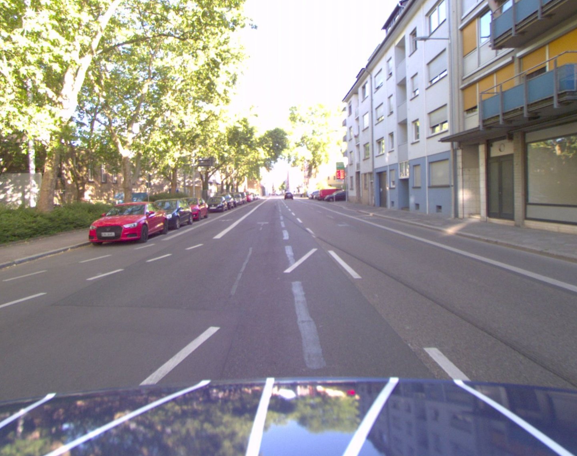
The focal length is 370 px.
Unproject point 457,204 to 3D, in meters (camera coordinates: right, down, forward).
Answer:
(8.02, -1.20, 17.88)

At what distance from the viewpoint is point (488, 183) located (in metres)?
15.3

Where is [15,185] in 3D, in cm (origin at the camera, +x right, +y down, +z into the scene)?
(-2759, -435, 3535)

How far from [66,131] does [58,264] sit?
597 cm

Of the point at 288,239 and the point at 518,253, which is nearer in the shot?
the point at 518,253

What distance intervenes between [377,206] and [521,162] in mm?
19285

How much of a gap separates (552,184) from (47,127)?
17969 millimetres

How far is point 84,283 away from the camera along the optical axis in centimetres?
733

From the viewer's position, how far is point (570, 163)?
13.1 meters

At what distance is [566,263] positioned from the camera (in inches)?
333

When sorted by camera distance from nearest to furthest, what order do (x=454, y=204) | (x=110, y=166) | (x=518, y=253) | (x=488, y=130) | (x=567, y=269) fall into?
(x=567, y=269)
(x=518, y=253)
(x=488, y=130)
(x=454, y=204)
(x=110, y=166)

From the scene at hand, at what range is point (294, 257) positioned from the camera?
9.41 m

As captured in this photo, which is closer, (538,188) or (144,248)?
(144,248)

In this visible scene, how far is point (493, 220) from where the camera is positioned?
50.0 ft

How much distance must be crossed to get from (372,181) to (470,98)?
18.1 m

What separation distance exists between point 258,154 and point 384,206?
3551cm

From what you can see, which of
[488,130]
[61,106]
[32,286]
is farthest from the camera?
[61,106]

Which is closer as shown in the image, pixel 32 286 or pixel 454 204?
pixel 32 286

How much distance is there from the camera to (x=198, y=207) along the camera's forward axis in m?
22.1

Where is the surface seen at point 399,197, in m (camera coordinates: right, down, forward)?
(7.89, -2.30, 26.44)

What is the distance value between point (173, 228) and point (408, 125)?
16.2 meters

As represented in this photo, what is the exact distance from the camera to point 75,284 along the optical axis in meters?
7.25

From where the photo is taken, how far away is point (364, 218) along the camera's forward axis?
22163 millimetres
